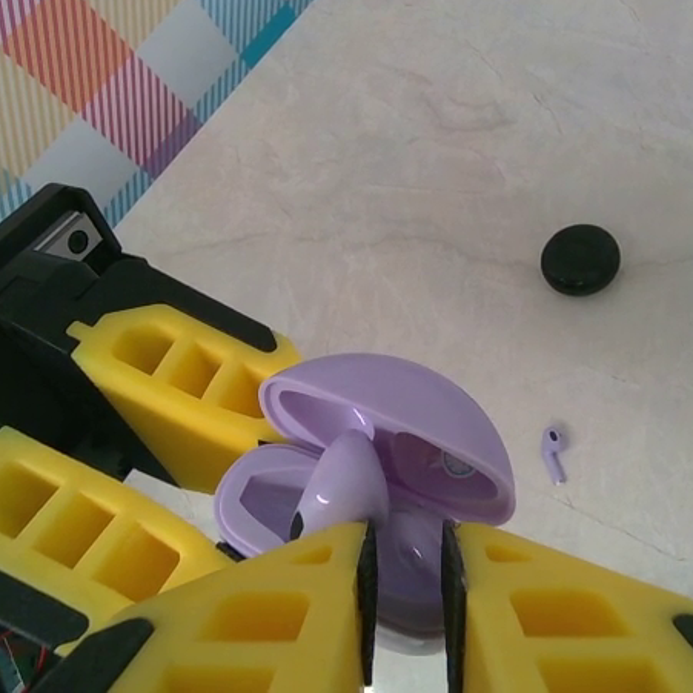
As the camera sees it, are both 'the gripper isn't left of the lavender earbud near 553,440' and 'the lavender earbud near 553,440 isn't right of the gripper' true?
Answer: No
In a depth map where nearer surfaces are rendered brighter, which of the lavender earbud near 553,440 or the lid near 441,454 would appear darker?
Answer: The lavender earbud
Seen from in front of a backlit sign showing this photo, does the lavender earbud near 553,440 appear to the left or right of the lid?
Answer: Right
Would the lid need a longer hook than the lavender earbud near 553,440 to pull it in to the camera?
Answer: No
